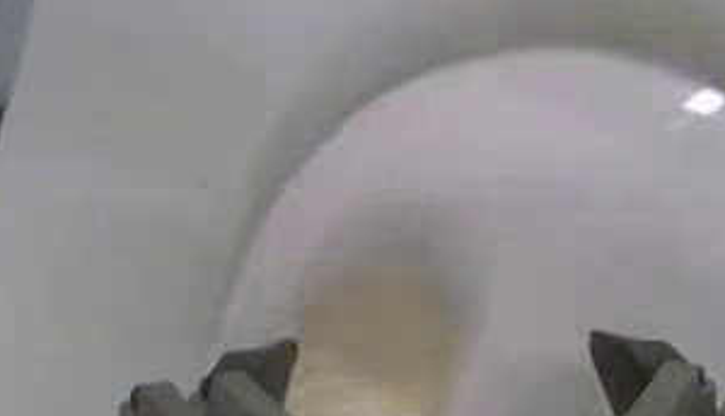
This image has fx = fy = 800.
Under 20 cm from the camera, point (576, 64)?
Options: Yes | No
No
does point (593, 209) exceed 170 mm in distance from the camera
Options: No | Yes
Yes
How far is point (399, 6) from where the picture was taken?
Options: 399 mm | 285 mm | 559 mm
399 mm
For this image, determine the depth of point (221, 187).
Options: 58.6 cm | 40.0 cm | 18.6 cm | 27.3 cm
40.0 cm
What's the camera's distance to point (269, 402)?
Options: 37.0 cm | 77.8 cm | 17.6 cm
17.6 cm
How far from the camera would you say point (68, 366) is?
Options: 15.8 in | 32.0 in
15.8 in
